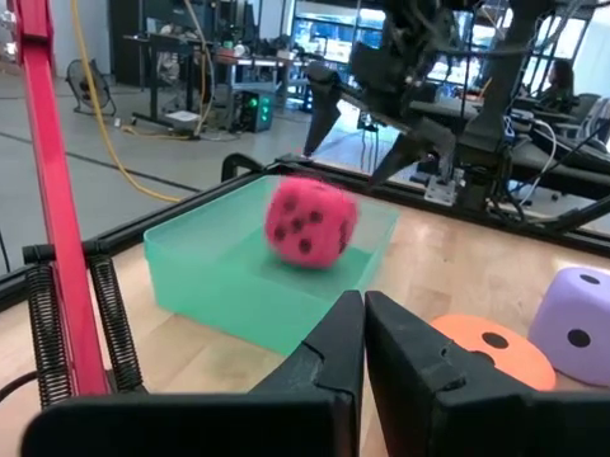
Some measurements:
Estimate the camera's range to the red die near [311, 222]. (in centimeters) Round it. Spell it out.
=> Forty-five centimetres
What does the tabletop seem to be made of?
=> Light-coloured wood
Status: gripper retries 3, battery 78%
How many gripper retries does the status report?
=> 3
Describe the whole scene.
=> A wooden worktable holds a green bin, with a pinkish-red die in or just above it and orange and purple dice off to the right. Dark robot gripper fingers show at the bottom edge, and another dark robot arm reaches in from the far side. Behind the table is a workspace with desks, cables, a fan and large windows.
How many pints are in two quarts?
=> Four pints
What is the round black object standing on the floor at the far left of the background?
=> A fan
